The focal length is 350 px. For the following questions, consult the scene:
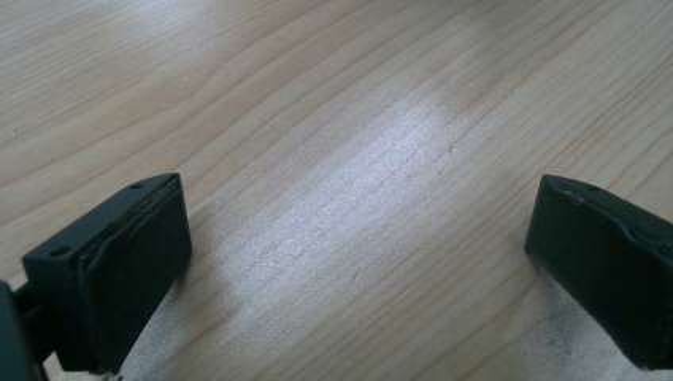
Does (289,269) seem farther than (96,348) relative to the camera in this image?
Yes

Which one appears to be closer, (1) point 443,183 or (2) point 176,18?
(1) point 443,183

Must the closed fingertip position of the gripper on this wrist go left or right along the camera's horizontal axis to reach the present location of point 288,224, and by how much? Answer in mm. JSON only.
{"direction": "left", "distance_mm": 24}

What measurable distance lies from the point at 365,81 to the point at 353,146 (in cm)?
2.6

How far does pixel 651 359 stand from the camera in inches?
2.30

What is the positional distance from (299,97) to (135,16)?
7.4 cm

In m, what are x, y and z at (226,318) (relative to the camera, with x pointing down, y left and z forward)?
(0.033, 0.029, 0.090)

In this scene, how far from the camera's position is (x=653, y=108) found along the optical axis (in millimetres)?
117

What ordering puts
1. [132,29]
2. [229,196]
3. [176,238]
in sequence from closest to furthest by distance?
[176,238] < [229,196] < [132,29]

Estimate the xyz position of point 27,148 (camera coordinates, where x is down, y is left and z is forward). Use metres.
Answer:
(-0.013, 0.097, 0.107)

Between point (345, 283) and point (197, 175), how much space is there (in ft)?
0.18

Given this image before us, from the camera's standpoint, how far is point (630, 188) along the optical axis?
4.14 inches

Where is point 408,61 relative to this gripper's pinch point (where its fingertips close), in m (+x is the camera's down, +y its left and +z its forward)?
(-0.048, -0.016, 0.011)

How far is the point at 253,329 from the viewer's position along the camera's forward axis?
8.9 centimetres

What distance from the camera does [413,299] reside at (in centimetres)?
9.3

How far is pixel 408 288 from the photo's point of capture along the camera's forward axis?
0.308ft

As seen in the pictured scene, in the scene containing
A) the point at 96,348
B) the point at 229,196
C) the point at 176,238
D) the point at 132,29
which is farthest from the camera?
the point at 132,29

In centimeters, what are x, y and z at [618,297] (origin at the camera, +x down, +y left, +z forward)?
(2.0, -5.2, 6.3)

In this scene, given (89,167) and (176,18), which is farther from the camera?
(176,18)

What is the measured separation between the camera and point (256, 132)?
0.363 feet

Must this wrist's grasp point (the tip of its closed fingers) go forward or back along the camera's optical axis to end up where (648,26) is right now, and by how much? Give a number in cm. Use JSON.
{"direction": "forward", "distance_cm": 2.0}

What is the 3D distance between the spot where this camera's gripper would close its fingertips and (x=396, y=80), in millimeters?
43

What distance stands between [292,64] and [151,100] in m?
0.05

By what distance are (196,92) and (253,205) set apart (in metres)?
0.05

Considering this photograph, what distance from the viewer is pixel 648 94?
11.9 centimetres

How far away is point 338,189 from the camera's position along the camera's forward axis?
0.340 ft

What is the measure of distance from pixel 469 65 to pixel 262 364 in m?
0.12
